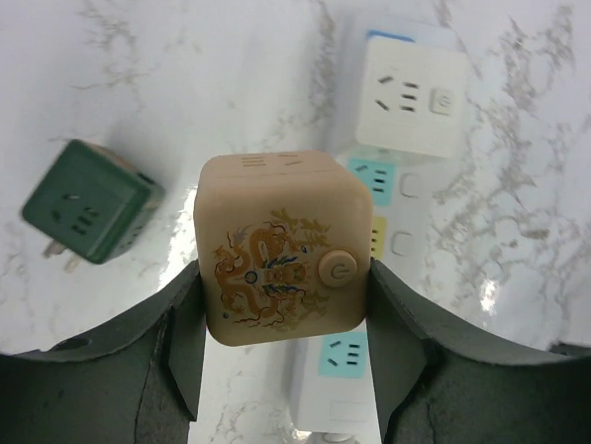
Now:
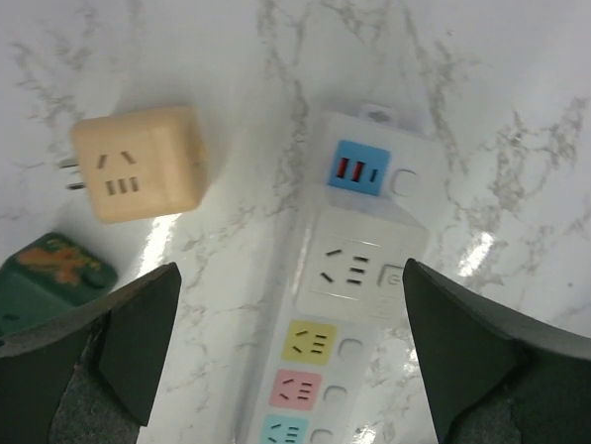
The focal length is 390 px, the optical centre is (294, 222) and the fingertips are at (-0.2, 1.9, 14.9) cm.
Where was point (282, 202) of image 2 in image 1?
[318, 111]
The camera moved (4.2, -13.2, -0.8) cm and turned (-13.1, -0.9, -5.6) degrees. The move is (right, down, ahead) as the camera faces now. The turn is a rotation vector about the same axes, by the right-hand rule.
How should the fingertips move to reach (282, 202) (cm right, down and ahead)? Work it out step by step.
Match in image 1: (318, 111)
Lens distortion: small
Without the rotation = (318, 111) rotated by (13.1, 0.9, 5.6) degrees = (343, 9)
Shift in y = 9 - 202 = -193 px
Pixels from centre = 9 - 222 = -213 px
Depth = (focal length × move down - pixels from centre × move ahead) / shift = (390 × (-13.2) - (-213) × (-0.8)) / (-193) = (-5148 - 170.4) / (-193) = -5318.4 / (-193) = 27.6 cm
Right of the camera = (x - centre x) × depth / focal length = (282 - 294) × 27.6 / 390 = -0.8 cm
Down from the camera = (y - centre y) × depth / focal length = (202 - 222) × 27.6 / 390 = -1.4 cm
From the fingertips = (right, down, depth) - fingertips = (-0.8, -1.4, 27.6) - (-0.2, 1.9, 14.9) = (-0.6, -3.3, 12.7) cm
Between the fingers? no
